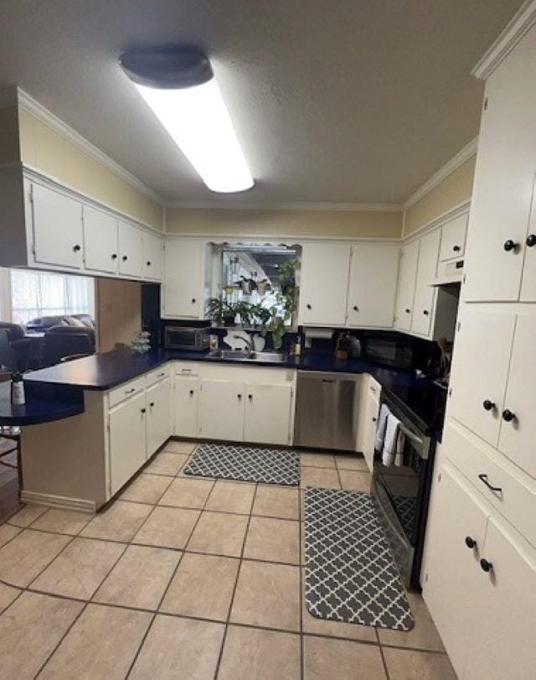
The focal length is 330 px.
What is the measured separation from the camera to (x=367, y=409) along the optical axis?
2.96 metres

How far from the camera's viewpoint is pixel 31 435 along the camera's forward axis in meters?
2.23

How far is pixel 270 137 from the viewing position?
2.02 meters

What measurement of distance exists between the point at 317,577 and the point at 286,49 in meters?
2.52

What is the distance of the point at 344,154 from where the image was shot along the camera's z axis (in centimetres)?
221

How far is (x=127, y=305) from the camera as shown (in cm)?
356

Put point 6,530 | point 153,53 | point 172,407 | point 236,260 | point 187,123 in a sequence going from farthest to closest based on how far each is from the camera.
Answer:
point 236,260 → point 172,407 → point 6,530 → point 187,123 → point 153,53

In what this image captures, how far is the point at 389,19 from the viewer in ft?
3.80

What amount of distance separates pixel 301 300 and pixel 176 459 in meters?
1.96

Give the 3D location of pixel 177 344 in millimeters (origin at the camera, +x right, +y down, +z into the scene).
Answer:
(-960, 44, 3451)

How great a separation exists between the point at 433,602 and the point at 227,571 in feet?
3.38

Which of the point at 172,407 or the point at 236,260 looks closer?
the point at 172,407

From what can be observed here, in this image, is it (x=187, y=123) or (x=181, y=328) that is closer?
(x=187, y=123)

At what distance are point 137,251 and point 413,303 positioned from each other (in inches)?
98.0

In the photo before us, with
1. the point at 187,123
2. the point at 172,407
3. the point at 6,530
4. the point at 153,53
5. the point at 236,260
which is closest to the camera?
the point at 153,53

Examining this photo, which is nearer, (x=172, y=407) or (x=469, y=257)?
(x=469, y=257)

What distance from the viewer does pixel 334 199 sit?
3.15 metres

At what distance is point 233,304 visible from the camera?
3678 millimetres

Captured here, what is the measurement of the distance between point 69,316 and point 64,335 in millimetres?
3073

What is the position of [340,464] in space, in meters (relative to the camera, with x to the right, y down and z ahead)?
(0.68, 1.17, 3.05)

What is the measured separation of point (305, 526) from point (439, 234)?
2.26 m

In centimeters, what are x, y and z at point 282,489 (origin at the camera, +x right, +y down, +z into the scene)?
(12, 120, 262)

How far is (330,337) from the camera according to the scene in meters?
3.59
